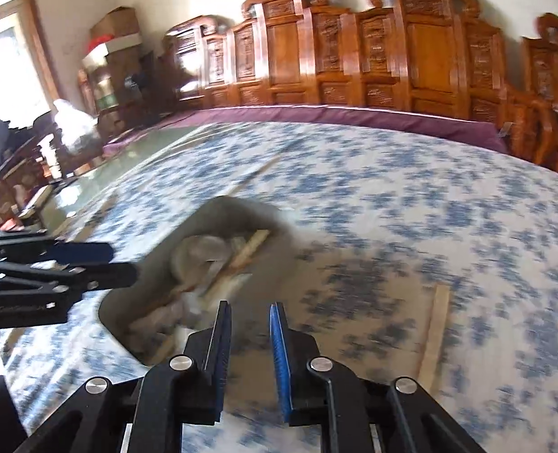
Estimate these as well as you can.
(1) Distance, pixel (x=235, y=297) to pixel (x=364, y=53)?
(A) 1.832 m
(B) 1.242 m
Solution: (B) 1.242 m
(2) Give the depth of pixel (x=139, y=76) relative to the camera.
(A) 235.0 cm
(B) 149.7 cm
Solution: (B) 149.7 cm
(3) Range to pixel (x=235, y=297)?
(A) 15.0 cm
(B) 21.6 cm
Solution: (B) 21.6 cm
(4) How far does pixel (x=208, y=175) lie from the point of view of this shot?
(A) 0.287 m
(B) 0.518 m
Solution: (B) 0.518 m
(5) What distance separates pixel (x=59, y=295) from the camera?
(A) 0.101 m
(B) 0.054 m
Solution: (A) 0.101 m
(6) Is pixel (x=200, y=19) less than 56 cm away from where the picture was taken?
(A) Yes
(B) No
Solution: (B) No
